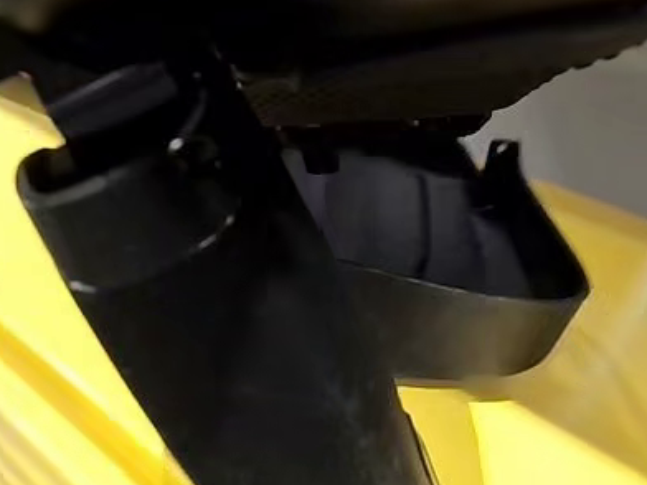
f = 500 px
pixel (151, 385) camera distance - 2.2 inches
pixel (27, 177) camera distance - 2.1 inches
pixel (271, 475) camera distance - 2.4 inches
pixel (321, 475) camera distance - 2.5 inches
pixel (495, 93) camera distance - 2.8 inches
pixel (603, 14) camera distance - 2.1 inches
